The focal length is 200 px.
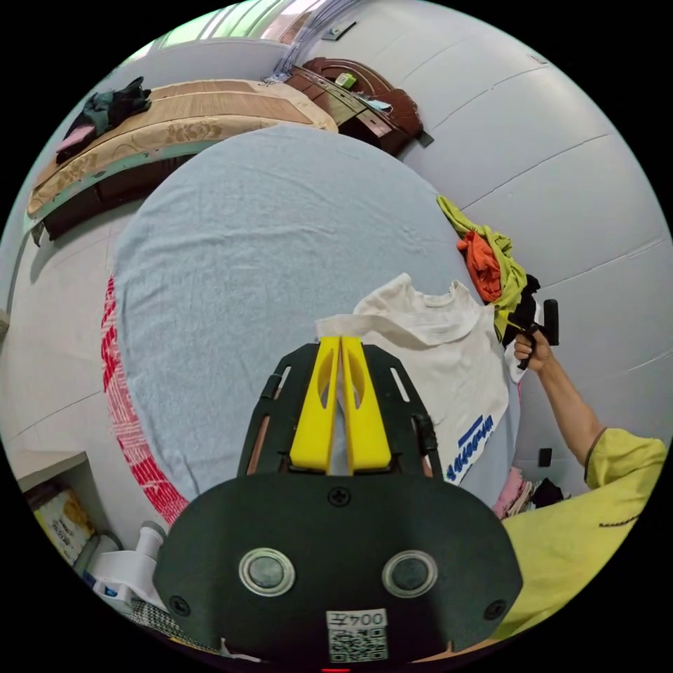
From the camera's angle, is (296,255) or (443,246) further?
(443,246)

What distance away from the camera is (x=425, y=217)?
554 millimetres

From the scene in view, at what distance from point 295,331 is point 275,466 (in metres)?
0.19

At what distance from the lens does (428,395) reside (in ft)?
1.06

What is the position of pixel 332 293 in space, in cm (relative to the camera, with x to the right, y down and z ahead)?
(-1.2, -7.0, 28.0)

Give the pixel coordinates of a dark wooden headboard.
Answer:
(387,87)

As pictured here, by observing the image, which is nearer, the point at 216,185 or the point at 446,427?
the point at 216,185

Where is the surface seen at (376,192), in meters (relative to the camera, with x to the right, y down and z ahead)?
(0.093, -0.391, 0.427)

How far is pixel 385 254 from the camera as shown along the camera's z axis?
37.0cm

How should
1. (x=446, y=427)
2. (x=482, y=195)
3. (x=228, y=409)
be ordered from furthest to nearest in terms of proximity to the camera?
1. (x=482, y=195)
2. (x=446, y=427)
3. (x=228, y=409)

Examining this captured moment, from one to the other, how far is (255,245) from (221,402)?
19.8 cm

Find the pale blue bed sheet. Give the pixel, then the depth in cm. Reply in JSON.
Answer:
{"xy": [267, 246], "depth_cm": 24.2}

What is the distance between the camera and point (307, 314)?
0.25m

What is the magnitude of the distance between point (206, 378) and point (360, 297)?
240 millimetres

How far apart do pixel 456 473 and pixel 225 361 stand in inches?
18.59

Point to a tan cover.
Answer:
[176,120]

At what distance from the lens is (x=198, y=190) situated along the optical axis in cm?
19.6

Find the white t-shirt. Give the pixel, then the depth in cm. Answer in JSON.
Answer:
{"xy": [449, 357], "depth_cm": 39.5}

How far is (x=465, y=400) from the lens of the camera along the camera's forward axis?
40.0 centimetres

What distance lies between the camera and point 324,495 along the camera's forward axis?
0.151 feet

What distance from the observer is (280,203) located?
10.57 inches
